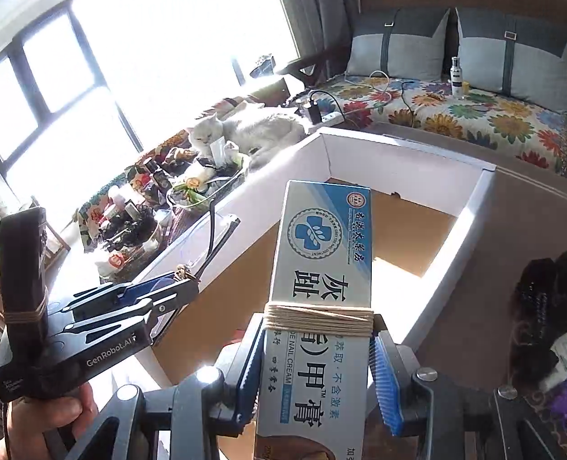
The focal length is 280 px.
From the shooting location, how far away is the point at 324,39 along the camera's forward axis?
142.2 cm

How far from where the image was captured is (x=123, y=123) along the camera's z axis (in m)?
2.459

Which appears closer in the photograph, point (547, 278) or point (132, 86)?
point (547, 278)

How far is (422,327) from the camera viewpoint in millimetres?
222

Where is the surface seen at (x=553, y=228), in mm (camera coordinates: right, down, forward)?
(413, -12, 279)

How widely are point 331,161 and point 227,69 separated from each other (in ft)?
10.080

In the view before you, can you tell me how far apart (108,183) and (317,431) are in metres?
1.247

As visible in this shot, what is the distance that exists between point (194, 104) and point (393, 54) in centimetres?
241.9

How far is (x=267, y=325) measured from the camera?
107 millimetres

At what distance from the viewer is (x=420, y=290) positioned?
0.202 metres

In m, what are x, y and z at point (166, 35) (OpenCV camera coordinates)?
(-1.307, -2.091, 2.259)

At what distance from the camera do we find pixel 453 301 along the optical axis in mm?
279

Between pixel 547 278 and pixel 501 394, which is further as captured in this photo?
pixel 547 278

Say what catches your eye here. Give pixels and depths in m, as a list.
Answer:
- blue-and-white nail cream box [322, 265]: 0.116 m
- hairbrush [532, 301]: 0.210 m

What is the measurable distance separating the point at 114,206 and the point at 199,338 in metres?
0.636

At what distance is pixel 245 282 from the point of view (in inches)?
15.93

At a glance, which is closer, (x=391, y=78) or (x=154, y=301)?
(x=154, y=301)

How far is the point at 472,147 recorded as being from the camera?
1.594 ft
